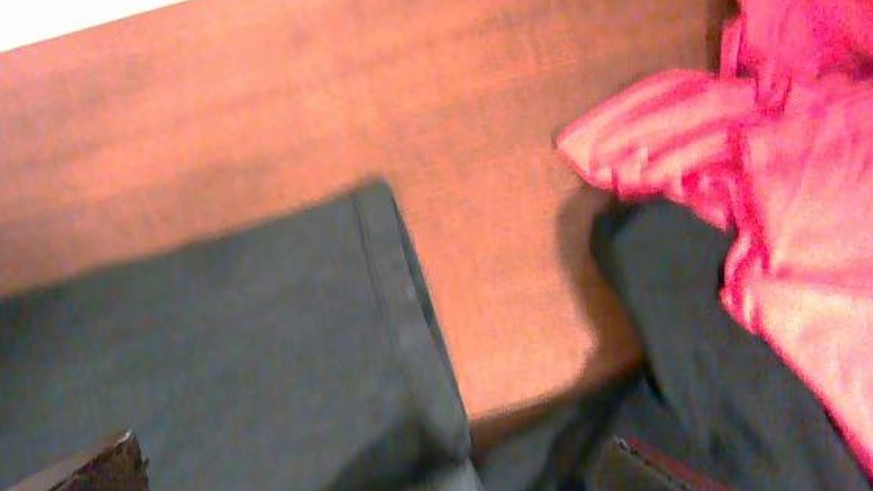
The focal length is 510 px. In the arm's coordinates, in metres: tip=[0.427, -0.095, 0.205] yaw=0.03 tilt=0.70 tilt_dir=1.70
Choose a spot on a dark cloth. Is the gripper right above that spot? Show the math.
Dark cloth: pixel (247, 346)
Spot straight below the gripper: (401, 428)
Offset right in the image ≈ -0.096 m
Offset up in the image ≈ 0.048 m
Image right, in the arm's axes = (cos(yaw), sin(yaw)) = (cos(0.03), sin(0.03)) = (1.000, 0.030)
Image up, in the arm's axes = (-sin(yaw), cos(yaw)) = (-0.030, 1.000)
Move = offset right * image right + offset up * image up = -0.096 * (1.000, 0.030) + 0.048 * (-0.030, 1.000) = (-0.097, 0.045) m
Goal = tip + move = (0.427, -0.095) + (-0.097, 0.045) = (0.330, -0.050) m
Distance to move = sqrt((-0.097)^2 + 0.045^2) = 0.107 m
Lined up (within 0.02 m)? 0.107 >= 0.02, so no
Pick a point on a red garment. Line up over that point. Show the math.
Red garment: pixel (745, 141)
Spot straight below the gripper: (401, 428)
Offset right in the image ≈ 0.202 m
Offset up in the image ≈ 0.160 m
Image right, in the arm's axes = (cos(yaw), sin(yaw)) = (cos(0.03), sin(0.03)) = (1.000, 0.030)
Image up, in the arm's axes = (-sin(yaw), cos(yaw)) = (-0.030, 1.000)
Move = offset right * image right + offset up * image up = 0.202 * (1.000, 0.030) + 0.160 * (-0.030, 1.000) = (0.197, 0.166) m
Goal = tip + move = (0.427, -0.095) + (0.197, 0.166) = (0.624, 0.071) m
Distance to move = sqrt(0.197^2 + 0.166^2) = 0.258 m
Lined up already (within 0.02 m)? 0.258 >= 0.02, so no
